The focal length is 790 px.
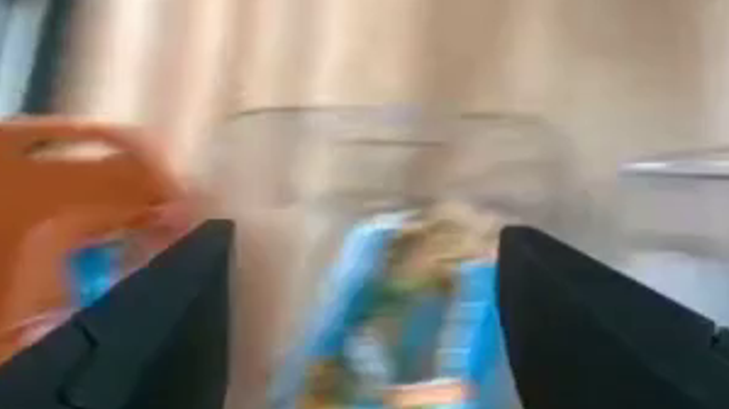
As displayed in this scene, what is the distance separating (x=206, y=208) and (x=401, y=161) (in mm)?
125

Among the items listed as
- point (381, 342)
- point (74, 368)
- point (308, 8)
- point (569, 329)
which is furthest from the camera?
point (308, 8)

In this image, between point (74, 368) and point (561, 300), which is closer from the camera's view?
point (74, 368)

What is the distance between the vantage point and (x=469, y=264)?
1.371 feet

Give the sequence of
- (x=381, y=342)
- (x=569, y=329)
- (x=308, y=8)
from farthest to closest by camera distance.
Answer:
1. (x=308, y=8)
2. (x=381, y=342)
3. (x=569, y=329)

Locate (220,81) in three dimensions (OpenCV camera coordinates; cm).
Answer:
(-9.5, -8.1, 51.0)

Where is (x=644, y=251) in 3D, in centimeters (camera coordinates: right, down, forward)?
(14.3, 2.4, 41.9)

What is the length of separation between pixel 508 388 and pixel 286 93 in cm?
21.8

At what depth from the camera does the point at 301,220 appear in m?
0.472

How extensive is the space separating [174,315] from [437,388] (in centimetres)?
35.2

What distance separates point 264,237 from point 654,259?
0.708 ft

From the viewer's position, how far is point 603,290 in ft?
0.282

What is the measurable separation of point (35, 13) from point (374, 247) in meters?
0.314

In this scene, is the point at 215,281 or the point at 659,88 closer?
the point at 215,281

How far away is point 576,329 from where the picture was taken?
85 mm

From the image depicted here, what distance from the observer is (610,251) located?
423 mm

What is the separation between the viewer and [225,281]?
0.093 m

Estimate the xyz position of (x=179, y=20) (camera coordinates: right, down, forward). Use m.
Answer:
(-0.129, -0.127, 0.531)

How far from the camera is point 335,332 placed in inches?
17.25

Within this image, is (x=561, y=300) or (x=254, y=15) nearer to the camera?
(x=561, y=300)

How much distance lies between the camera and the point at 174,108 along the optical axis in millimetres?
514

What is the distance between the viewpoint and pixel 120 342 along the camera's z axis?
0.070 m

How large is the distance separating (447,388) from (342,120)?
0.168 metres
